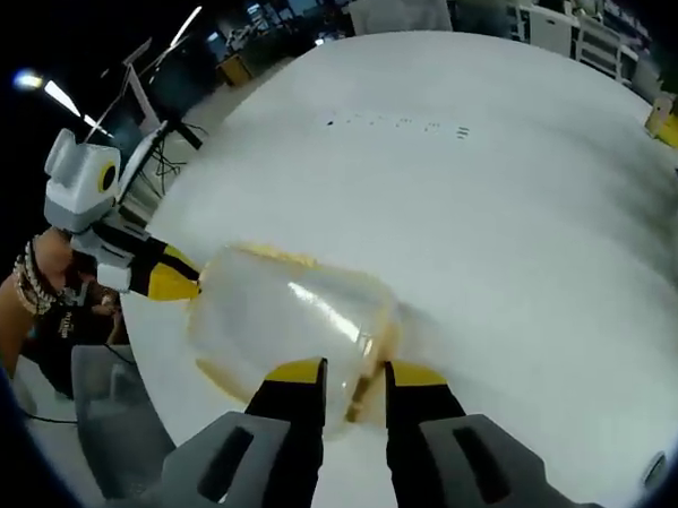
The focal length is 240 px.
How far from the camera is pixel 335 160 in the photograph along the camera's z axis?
0.306 m

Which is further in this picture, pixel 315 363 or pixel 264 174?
pixel 264 174

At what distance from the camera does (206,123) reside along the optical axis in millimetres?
3247

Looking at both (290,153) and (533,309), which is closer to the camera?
(533,309)

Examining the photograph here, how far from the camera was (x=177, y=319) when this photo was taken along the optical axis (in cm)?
30.8

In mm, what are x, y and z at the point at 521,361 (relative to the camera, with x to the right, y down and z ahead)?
(143, 86, 135)

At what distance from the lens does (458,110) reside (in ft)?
0.883

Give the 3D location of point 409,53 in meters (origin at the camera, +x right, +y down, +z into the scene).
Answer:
(0.162, -0.491, 0.414)

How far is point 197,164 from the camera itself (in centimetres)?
53.4

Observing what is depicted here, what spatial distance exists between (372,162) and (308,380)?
0.851 ft

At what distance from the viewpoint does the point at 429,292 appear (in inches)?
7.51

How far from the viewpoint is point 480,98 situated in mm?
266

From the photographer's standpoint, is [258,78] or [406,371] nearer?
[406,371]

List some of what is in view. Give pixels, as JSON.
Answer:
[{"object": "yellow latch", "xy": [368, 371]}, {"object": "beaded bracelet", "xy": [31, 277]}]

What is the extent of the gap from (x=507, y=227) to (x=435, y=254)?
0.254ft

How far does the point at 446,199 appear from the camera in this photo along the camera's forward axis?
8.67 inches

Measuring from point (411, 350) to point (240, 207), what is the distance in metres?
0.309

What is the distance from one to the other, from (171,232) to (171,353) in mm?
269
